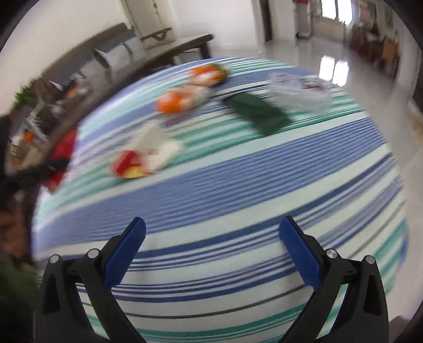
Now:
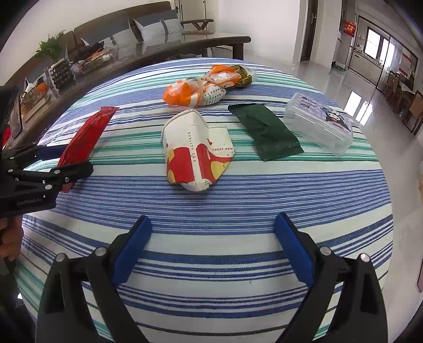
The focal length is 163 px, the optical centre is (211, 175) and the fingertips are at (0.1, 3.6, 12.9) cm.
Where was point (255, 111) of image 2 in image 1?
[242, 99]
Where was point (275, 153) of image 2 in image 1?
[271, 128]
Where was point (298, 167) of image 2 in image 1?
[294, 135]
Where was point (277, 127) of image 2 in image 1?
[265, 107]
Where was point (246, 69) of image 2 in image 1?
[221, 65]
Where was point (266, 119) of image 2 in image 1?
[253, 103]
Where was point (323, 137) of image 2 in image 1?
[306, 104]
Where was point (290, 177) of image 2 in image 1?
[289, 144]
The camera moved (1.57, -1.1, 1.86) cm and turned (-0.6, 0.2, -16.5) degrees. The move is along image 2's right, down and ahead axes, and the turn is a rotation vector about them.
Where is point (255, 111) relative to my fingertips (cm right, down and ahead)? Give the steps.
In image 1: (242, 99)
Lens distortion: small
Corrected for the turn = (242, 99) rotated by (0.6, -0.2, 16.5) degrees = (262, 109)
Disparity in x = 262 - 255 = 7 px, too small to triangulate
Depth by eye ≈ 16.9 cm
Right of the camera ≈ 5.0 cm
Down from the camera ≈ -7.2 cm
Offset = (right, down, depth) - fingertips = (5.0, -7.2, 16.9) - (0.1, 3.6, 12.9) = (4.9, -10.8, 4.0) cm
Between the fingers? no
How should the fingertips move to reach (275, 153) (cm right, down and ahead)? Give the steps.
In image 1: (271, 128)
Lens distortion: small
Corrected for the turn = (271, 128) rotated by (0.6, -0.2, 16.5) degrees = (282, 145)
Disparity in y = 145 - 153 = -8 px, too small to triangulate
Depth by eye ≈ 15.0 cm
Right of the camera ≈ 6.3 cm
Down from the camera ≈ -2.1 cm
Offset = (right, down, depth) - fingertips = (6.3, -2.1, 15.0) - (0.1, 3.6, 12.9) = (6.2, -5.7, 2.1) cm
Between the fingers? no
